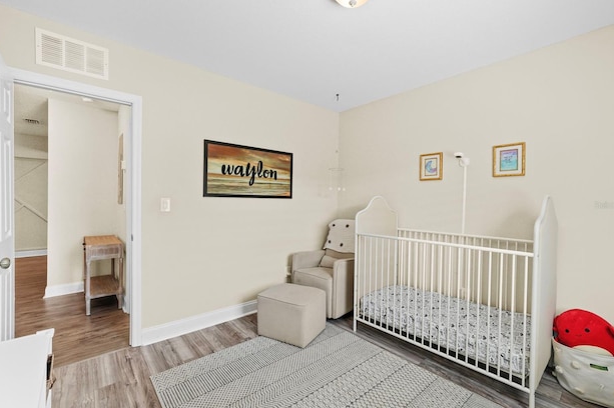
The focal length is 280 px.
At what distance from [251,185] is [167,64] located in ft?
4.30

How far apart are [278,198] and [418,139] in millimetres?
1644

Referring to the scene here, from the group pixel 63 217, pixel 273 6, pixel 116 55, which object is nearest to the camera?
pixel 273 6

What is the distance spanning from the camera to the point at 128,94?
225 cm

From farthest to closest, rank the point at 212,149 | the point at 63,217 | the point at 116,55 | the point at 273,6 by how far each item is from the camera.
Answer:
the point at 63,217
the point at 212,149
the point at 116,55
the point at 273,6

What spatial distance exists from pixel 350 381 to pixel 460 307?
1.14 metres

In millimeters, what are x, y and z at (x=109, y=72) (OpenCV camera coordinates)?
(-1513, -1010, 2165)

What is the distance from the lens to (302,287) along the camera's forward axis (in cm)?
270

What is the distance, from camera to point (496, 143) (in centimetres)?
240

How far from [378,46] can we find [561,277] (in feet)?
7.27

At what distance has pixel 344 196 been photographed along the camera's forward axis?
3767mm

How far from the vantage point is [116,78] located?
2.20 meters

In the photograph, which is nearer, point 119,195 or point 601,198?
point 601,198

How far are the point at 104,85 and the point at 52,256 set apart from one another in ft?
8.40

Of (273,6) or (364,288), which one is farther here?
(364,288)

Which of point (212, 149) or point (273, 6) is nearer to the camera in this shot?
point (273, 6)

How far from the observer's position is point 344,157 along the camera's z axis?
3771 millimetres

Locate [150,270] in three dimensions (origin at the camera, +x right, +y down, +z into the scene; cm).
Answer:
(-133, 57, 239)

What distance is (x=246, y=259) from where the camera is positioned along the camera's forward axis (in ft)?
9.78

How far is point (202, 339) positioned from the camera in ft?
8.10

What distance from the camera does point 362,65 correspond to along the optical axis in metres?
2.47

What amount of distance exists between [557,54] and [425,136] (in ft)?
3.66

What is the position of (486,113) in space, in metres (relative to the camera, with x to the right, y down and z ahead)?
(1.58, -0.80, 2.46)
